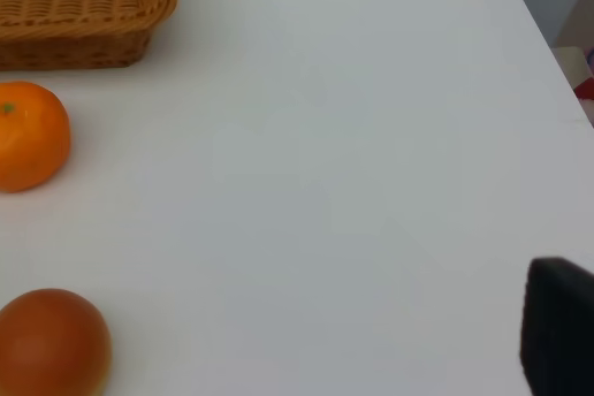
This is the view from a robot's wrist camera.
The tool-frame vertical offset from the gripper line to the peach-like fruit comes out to 14.6 cm down.
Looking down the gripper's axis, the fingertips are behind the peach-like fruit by 16.5 cm.
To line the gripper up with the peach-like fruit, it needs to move 8.8 cm to the left.
